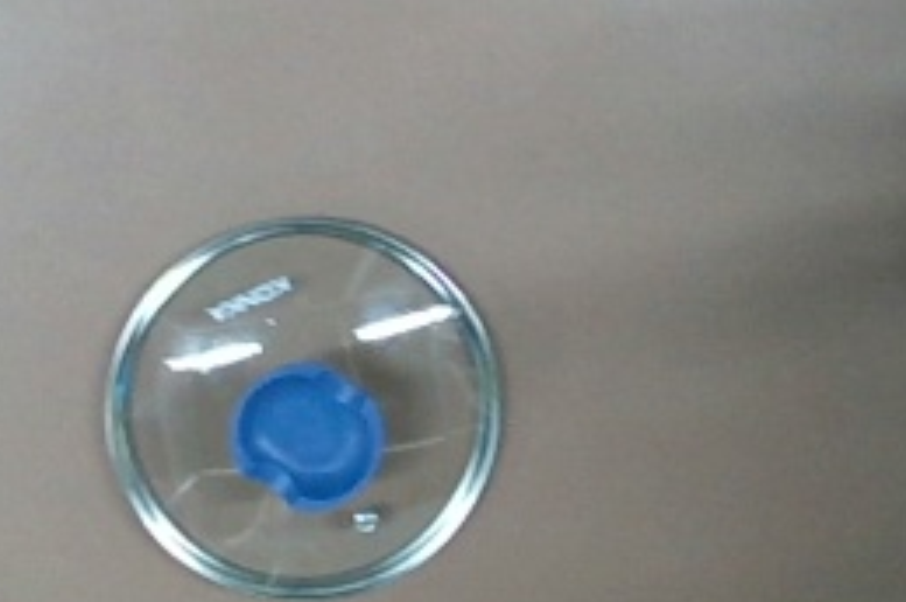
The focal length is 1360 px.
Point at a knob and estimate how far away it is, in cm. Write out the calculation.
Location: (306, 428)
Opposite edges: (249, 394), (370, 477)
Size in the image = sqrt((370 - 249)^2 + (477 - 394)^2) = 147 px
Real size ≈ 6.0 cm
Depth = focal length * real size / size in the image = 1360 * 6.0 / 147 = 55.5 cm
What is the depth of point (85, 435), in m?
0.606
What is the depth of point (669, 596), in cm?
62.2
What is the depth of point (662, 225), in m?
0.607
